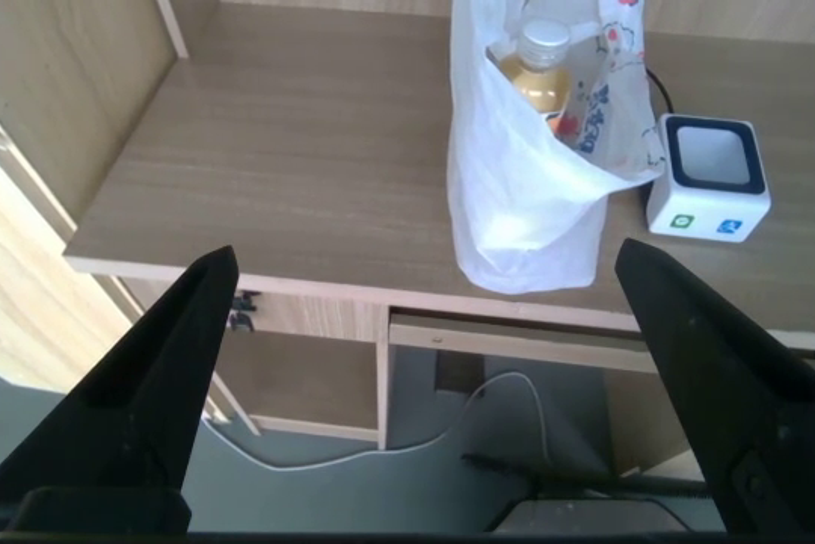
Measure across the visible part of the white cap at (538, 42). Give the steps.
Real span ~ 3.6 cm
Endpoints: (520, 38), (567, 50)
Span in pixels = sqrt((567 - 520)**2 + (50 - 38)**2) = 49 px
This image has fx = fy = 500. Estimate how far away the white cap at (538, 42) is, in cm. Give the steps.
Depth = focal length * real span / span in pixels = 500 * 3.6 / 49 = 36.7 cm
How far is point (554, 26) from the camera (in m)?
0.371
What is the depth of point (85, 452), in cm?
7.4
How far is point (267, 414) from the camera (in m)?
0.957
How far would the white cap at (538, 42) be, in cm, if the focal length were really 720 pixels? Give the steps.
Depth = focal length * real span / span in pixels = 720 * 3.6 / 49 = 52.9 cm
